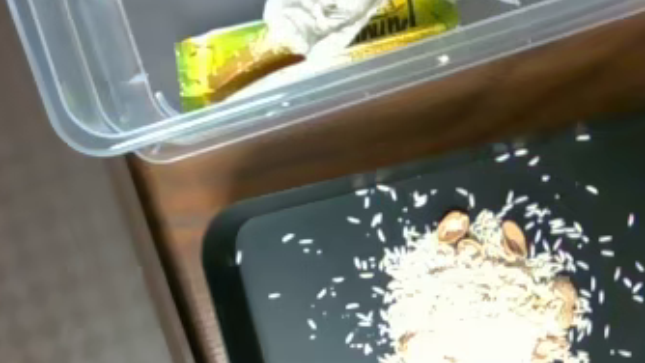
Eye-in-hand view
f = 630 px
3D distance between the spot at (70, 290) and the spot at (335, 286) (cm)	13.7
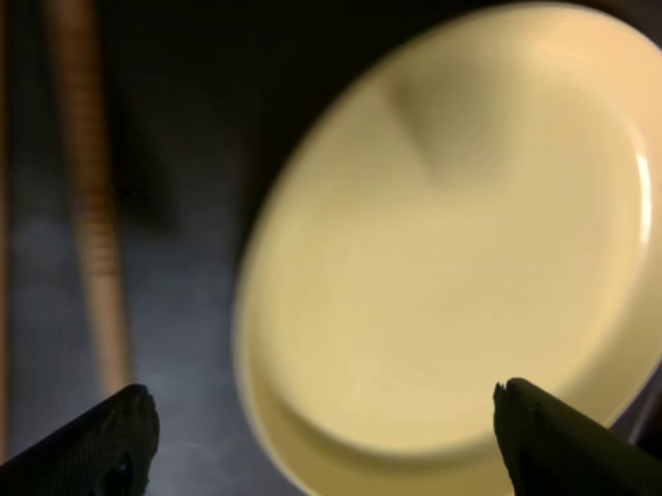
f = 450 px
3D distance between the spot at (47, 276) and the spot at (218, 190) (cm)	5.2
